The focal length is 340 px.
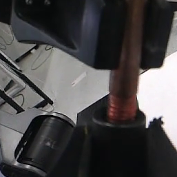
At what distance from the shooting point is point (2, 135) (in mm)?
475

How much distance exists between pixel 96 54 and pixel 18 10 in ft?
0.243

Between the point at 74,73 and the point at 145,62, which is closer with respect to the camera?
the point at 145,62

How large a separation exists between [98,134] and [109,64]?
0.022 metres

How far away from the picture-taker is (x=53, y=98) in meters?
2.912

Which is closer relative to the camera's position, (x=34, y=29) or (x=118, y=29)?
(x=118, y=29)

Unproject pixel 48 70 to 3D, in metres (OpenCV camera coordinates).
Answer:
(-0.404, -0.183, 3.487)

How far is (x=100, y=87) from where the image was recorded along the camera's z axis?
8.125 feet

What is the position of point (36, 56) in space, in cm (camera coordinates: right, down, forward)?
(-61.7, -38.1, 410.7)

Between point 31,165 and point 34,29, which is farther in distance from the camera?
point 31,165

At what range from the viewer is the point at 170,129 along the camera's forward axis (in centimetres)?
56.4

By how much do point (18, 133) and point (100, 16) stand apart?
0.405 metres

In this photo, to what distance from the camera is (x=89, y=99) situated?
246.7 centimetres

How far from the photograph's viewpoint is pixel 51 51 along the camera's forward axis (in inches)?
152.67

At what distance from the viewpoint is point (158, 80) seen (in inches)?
26.76

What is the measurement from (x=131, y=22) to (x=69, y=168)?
4.3 centimetres

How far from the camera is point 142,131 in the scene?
0.345ft
